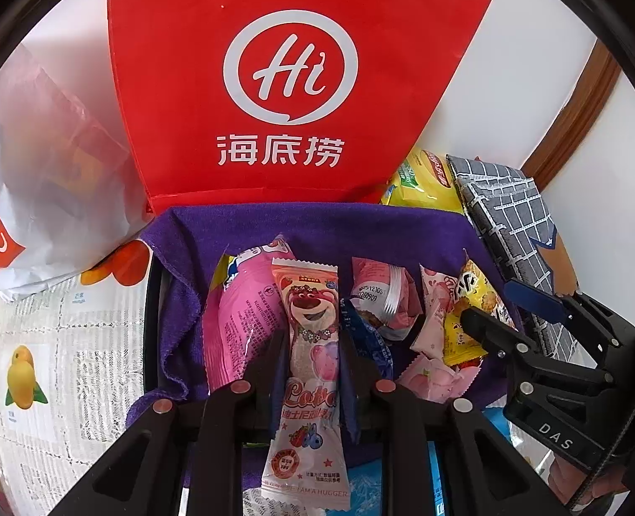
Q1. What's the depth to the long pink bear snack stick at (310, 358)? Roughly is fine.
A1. 101 mm from the camera.

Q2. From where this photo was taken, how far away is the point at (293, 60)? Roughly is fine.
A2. It's 121 mm away.

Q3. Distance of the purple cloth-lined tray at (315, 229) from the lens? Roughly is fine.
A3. Close to 241 mm.

